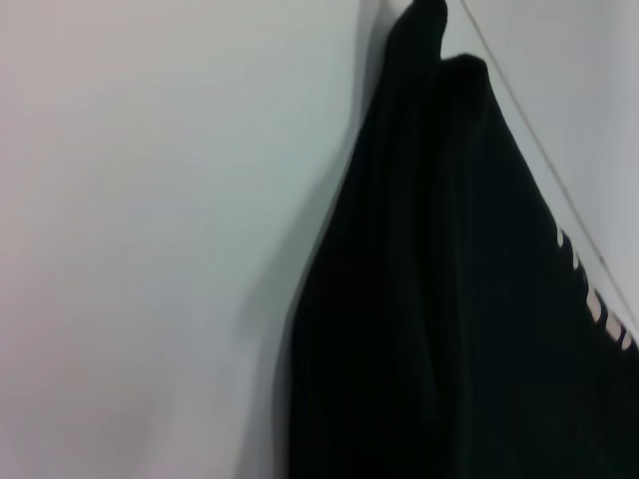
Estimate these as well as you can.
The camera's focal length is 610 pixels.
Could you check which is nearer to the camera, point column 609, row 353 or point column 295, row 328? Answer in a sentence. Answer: The closer one is point column 295, row 328.
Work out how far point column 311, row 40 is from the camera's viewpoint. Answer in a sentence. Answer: It's about 22.5 centimetres away.
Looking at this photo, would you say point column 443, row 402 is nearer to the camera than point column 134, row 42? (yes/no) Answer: No
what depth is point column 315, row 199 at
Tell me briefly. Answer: Somewhere near 21.6 centimetres.
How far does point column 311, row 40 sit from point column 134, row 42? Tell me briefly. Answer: Roughly 8.2 centimetres in a straight line.
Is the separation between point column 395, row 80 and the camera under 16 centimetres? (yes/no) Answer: No
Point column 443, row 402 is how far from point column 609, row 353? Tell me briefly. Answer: Around 29.4 centimetres.
